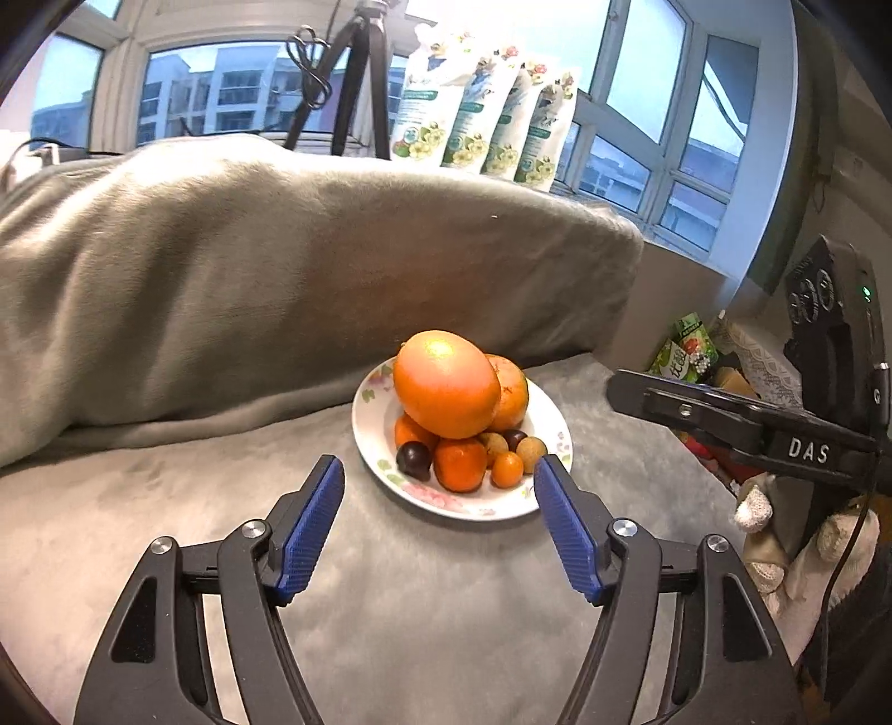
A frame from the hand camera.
Q: How broad is the large orange at (444, 381)?
A: The width across the large orange at (444, 381) works out to 0.070 m.
Q: Which has the larger distance to the camera, the floral plate or the large orange at (444, 381)?
A: Between the floral plate and the large orange at (444, 381), the more distant from the lens is the floral plate.
Q: How far does the grey blanket at (187, 288) lie from the point of view of this shot?
A: From the look of it, the grey blanket at (187, 288) is 0.168 m from the camera.
